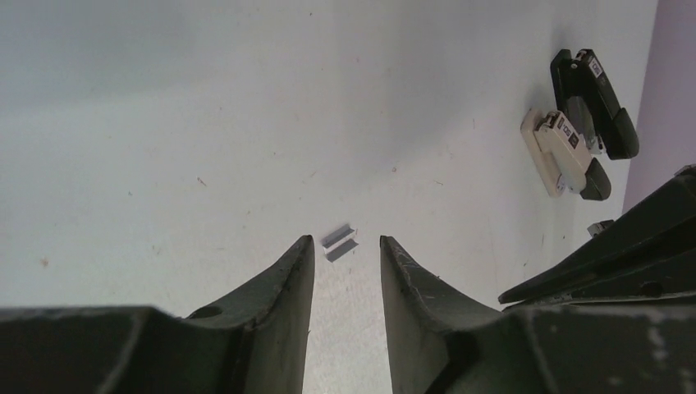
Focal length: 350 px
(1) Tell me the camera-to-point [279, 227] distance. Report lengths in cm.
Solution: roughly 22.6 cm
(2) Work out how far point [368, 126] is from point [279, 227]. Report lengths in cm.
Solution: roughly 9.4 cm
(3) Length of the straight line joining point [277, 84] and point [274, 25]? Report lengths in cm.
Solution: roughly 3.1 cm
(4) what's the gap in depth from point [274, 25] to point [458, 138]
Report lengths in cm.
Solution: roughly 12.4 cm
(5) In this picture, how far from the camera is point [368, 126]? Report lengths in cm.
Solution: roughly 25.1 cm
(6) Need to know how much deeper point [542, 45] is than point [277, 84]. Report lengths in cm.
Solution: roughly 16.6 cm
